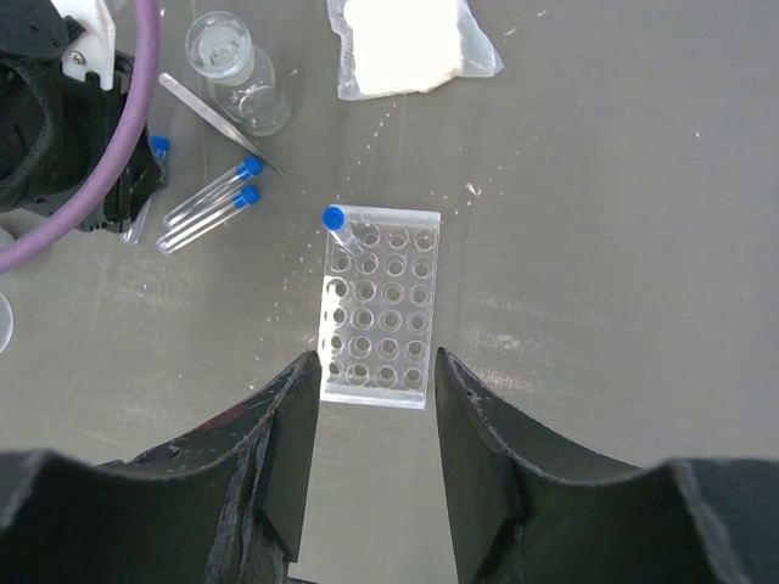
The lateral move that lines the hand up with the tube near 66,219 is 0.132 metres to the left.
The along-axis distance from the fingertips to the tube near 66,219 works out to 0.072 metres.
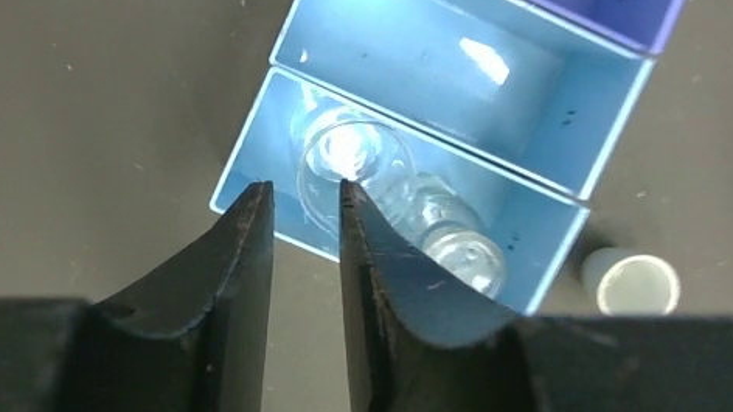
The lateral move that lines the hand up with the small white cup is 0.199 metres to the right.
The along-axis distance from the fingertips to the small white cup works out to 0.080 metres.
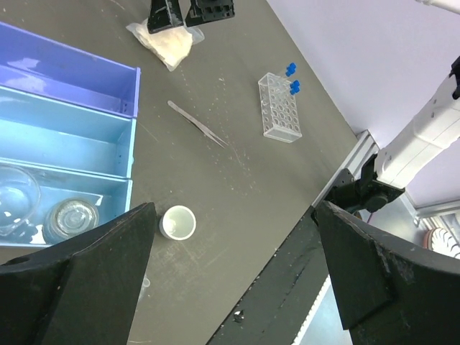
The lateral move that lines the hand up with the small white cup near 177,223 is 0.080 metres to the left.
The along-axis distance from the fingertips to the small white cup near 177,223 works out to 0.116 metres.
